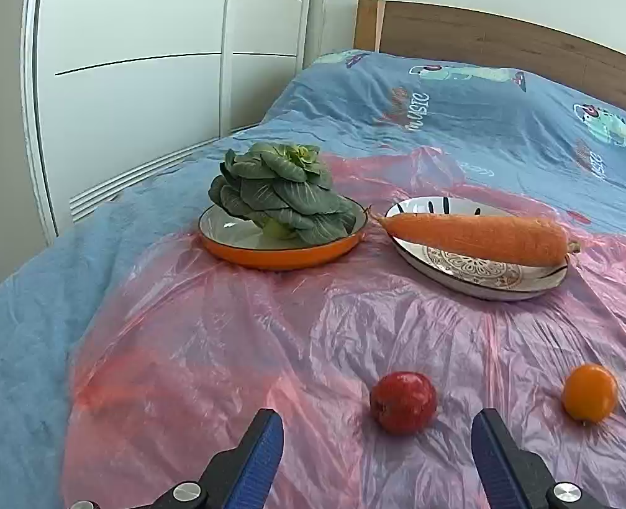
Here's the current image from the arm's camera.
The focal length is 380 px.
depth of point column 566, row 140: 84.7 centimetres.
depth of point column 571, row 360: 22.0 centimetres.
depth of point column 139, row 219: 41.6 centimetres.
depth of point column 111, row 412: 17.9 centimetres.
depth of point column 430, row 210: 42.8 centimetres.
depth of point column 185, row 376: 20.0 centimetres.
